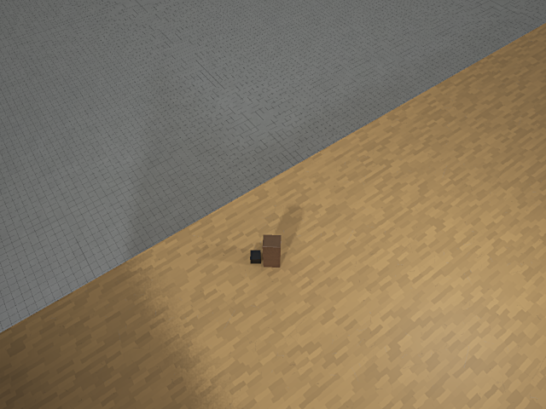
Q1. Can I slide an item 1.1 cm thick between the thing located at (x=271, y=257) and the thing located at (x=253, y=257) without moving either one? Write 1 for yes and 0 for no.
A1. 0

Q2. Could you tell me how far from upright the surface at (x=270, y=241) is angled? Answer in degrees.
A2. 90

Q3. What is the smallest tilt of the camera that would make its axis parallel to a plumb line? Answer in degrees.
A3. 35

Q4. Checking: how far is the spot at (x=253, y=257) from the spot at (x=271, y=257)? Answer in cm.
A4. 4.3

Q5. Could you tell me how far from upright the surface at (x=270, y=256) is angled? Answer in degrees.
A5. 0

